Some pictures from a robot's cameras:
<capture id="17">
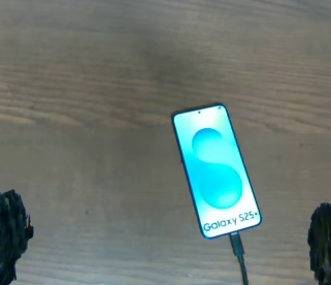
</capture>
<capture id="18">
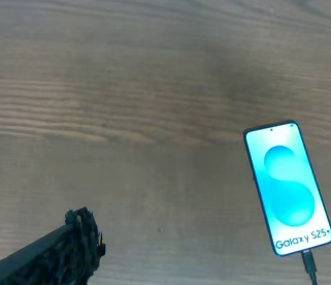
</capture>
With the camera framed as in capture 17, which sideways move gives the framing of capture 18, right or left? left
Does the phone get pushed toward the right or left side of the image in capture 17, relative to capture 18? left
